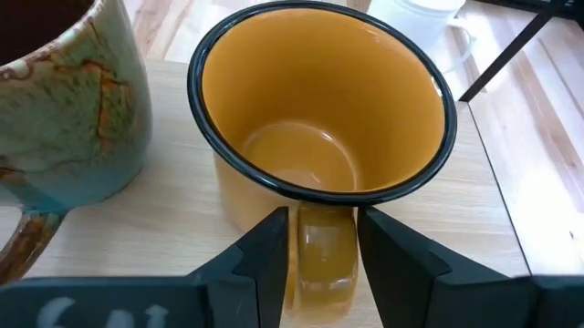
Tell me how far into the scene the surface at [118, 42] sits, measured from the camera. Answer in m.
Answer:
The camera is 0.110 m from the surface at [118, 42].
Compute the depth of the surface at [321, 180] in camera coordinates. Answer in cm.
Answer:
Around 18.1 cm.
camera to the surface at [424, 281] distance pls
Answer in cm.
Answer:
Roughly 6.0 cm from the viewpoint.
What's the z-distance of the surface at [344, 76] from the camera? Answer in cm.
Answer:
The depth is 17.1 cm.
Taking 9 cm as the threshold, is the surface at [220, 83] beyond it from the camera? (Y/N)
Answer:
Y.
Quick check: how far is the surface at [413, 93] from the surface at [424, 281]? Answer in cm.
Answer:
Straight line: 11.1 cm.
